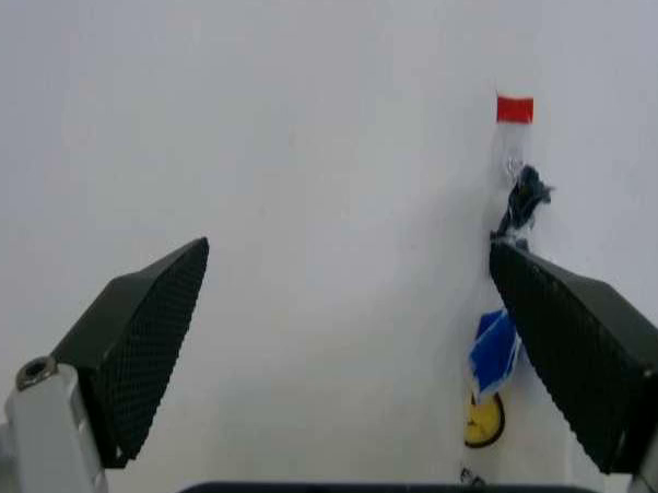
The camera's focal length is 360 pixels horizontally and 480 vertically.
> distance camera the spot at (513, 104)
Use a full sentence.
The image puts the spot at (513, 104) at a depth of 452 mm.
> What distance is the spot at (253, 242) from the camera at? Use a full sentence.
The spot at (253, 242) is at a depth of 415 mm.
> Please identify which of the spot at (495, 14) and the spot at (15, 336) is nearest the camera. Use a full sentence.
For the spot at (495, 14) versus the spot at (15, 336), closer to the camera is the spot at (15, 336).
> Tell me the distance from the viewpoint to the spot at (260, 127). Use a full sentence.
Relative to the camera, the spot at (260, 127) sits at a depth of 408 mm.
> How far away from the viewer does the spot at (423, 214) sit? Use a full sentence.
Seen from the camera, the spot at (423, 214) lies at a depth of 445 mm.
